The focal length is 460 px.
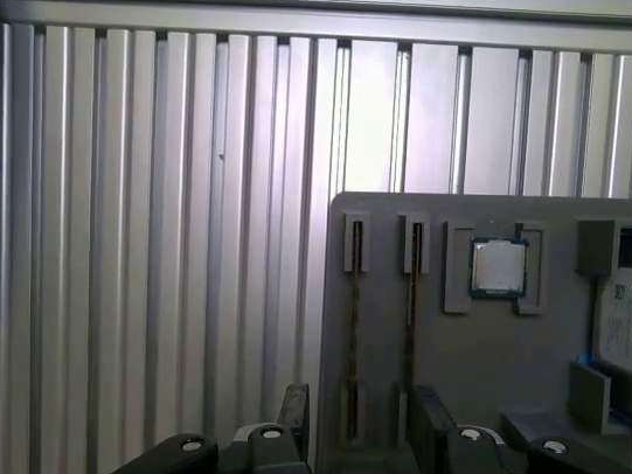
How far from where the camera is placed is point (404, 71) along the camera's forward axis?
0.303 metres

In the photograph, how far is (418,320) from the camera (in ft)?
0.972

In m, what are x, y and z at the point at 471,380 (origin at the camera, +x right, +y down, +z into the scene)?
(0.102, 0.094, 0.296)

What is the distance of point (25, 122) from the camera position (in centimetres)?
30.9

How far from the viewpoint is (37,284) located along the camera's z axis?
1.026 feet

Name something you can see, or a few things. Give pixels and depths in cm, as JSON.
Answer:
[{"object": "ram", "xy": [356, 309], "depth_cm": 29.6}]

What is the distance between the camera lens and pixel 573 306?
0.293 meters

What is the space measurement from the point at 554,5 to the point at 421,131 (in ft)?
0.384

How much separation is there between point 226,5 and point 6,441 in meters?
0.332

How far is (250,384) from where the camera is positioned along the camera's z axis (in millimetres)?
308

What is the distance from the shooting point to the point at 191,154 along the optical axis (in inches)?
12.05

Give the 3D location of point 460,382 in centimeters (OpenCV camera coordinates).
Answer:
(9.5, 9.6, 29.7)

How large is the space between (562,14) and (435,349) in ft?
0.759

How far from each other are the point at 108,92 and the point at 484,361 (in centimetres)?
30.3

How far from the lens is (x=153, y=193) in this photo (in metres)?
0.307
